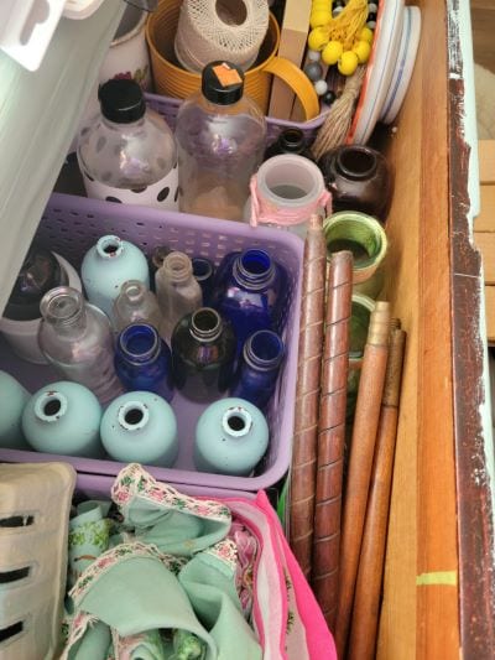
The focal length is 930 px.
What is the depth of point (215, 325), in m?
0.758
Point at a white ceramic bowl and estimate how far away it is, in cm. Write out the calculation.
Position in the image: (402, 65)
Endpoints: (389, 123), (416, 8)
Apparent span = √((416 − 389)² + (123 − 8)²) = 118 px
Actual span ≈ 11.7 cm
Distance from the camera = focal length × actual span / apparent span = 930 × 11.7 / 118 = 92.2 cm
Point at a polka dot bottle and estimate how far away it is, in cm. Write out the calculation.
Position in the image: (129, 150)
Endpoints: (107, 82), (146, 204)
Apparent span = √((146 − 107)² + (204 − 82)²) = 128 px
Actual span ≈ 11.4 cm
Distance from the camera = focal length × actual span / apparent span = 930 × 11.4 / 128 = 82.8 cm
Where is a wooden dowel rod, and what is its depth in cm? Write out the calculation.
Position in the image: (331, 436)
Endpoints: (327, 622), (342, 254)
Apparent span = √((342 − 327)² + (622 − 254)²) = 368 px
Actual span ≈ 31.0 cm
Distance from the camera = focal length × actual span / apparent span = 930 × 31.0 / 368 = 78.3 cm
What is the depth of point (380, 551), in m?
0.789
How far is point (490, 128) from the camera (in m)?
1.197
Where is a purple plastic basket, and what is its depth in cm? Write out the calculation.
Position in the image: (271, 121)
Endpoints: (149, 105), (317, 130)
Apparent span = √((317 − 149)² + (130 − 105)²) = 170 px
Actual span ≈ 17.1 cm
Distance from the camera = focal length × actual span / apparent span = 930 × 17.1 / 170 = 93.5 cm
